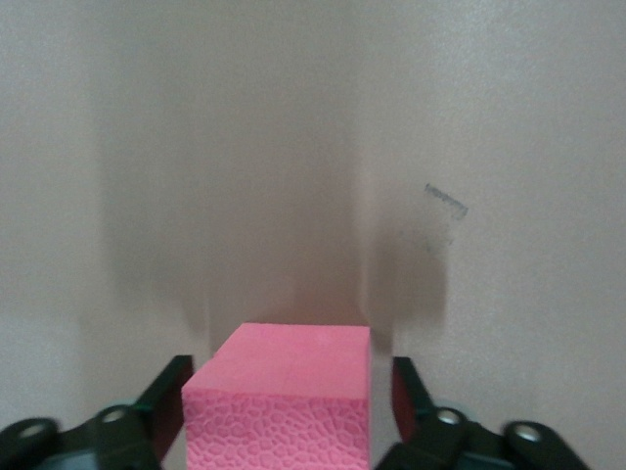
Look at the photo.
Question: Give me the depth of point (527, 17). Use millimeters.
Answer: 141 millimeters

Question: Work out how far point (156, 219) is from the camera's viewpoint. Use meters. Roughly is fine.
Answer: 0.18 meters

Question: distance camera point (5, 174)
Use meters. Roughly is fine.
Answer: 0.19 meters

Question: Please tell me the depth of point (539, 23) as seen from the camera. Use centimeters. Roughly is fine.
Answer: 14 centimeters

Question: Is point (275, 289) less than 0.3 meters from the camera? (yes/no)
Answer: yes

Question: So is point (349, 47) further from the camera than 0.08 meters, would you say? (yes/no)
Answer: yes

